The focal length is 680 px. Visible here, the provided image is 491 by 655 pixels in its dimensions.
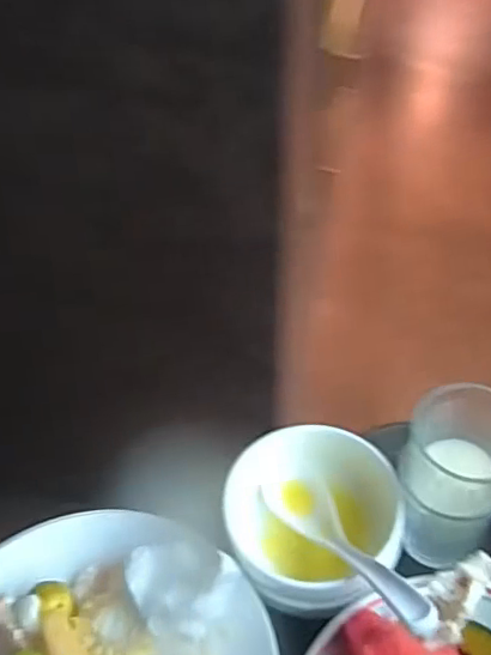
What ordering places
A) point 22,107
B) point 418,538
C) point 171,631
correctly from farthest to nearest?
point 22,107
point 418,538
point 171,631

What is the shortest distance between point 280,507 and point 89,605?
0.459 ft

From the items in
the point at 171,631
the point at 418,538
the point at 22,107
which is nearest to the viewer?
the point at 171,631

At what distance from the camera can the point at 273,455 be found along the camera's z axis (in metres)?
0.471

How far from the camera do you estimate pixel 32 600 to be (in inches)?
16.08

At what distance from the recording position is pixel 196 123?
864 mm

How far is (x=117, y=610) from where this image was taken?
16.26 inches

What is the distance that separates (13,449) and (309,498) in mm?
495

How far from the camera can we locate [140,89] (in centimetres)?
85.2

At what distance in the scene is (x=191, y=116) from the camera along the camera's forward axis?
0.862 m

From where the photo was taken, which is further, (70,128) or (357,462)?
(70,128)

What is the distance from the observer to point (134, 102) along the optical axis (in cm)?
85.4

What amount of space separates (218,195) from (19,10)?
0.990 ft

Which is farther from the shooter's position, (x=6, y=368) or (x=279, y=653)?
(x=6, y=368)

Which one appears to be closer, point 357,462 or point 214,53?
point 357,462

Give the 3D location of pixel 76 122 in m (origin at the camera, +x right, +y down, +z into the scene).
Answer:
(-0.201, -0.243, 0.840)

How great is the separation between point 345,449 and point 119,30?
609 millimetres

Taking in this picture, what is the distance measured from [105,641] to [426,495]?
0.212m

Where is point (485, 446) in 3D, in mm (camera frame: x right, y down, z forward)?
(154, 76, 420)

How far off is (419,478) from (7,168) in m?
0.630

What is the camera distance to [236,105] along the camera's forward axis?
857mm

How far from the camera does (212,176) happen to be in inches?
34.80

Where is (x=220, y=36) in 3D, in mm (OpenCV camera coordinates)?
(-28, -343, 829)
